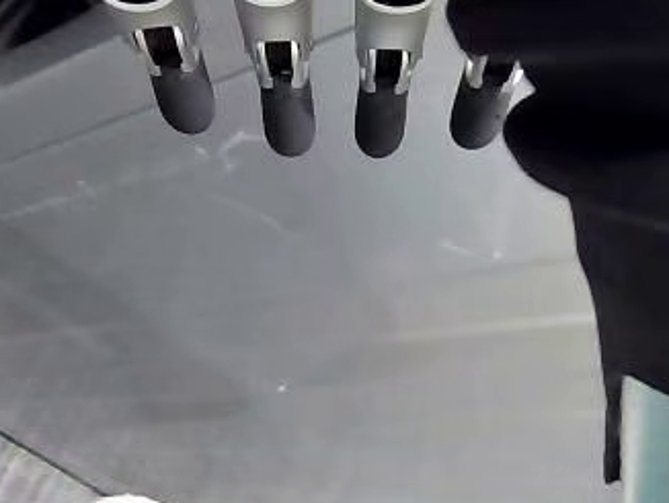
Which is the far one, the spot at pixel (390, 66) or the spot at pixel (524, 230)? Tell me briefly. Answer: The spot at pixel (524, 230), I'd say.
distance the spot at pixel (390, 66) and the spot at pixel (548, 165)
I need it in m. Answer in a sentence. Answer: The distance is about 0.103 m.
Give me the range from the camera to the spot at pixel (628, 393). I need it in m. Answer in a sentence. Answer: The camera is 0.078 m from the spot at pixel (628, 393).
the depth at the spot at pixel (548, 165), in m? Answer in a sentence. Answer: That's 0.064 m.
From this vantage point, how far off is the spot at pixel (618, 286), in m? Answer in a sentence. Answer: It's roughly 0.069 m from the lens.
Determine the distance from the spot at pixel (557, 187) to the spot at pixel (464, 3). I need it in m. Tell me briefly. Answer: Roughly 0.022 m.
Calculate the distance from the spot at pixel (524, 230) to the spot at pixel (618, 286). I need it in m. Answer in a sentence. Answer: I get 0.221 m.
